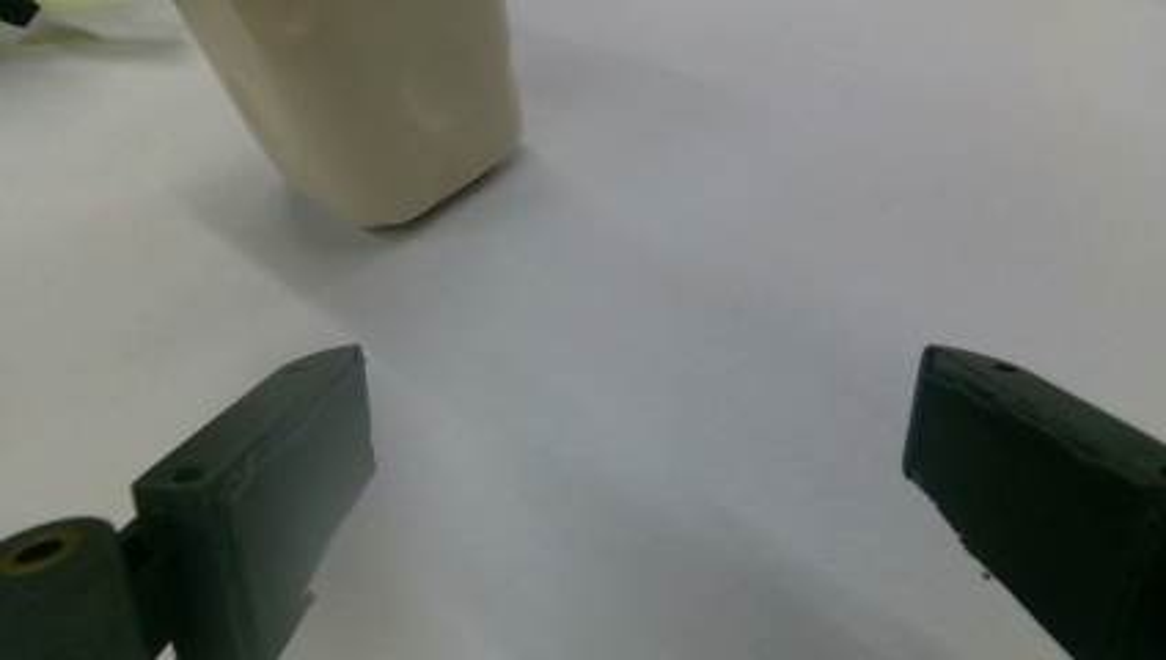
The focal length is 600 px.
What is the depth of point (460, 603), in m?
0.130
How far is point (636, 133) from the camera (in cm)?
23.9
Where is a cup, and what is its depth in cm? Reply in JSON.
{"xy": [367, 94], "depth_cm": 16.9}
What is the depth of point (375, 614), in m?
0.130
